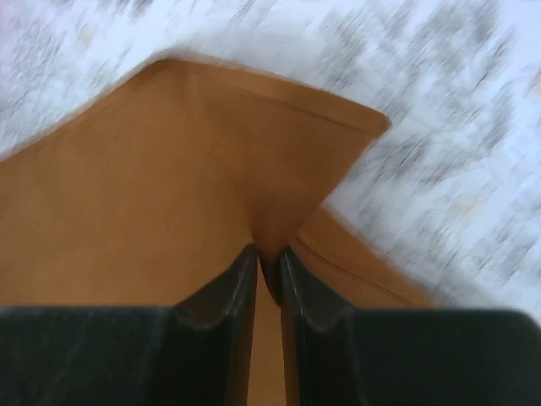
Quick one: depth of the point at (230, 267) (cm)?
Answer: 10.9 cm.
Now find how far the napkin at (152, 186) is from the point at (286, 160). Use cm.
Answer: 8.0 cm.
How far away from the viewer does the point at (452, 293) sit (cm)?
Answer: 18.1 cm.
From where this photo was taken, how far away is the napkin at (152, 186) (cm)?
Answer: 19.2 cm.
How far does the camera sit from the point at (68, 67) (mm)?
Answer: 190 mm.
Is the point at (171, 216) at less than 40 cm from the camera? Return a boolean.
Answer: True
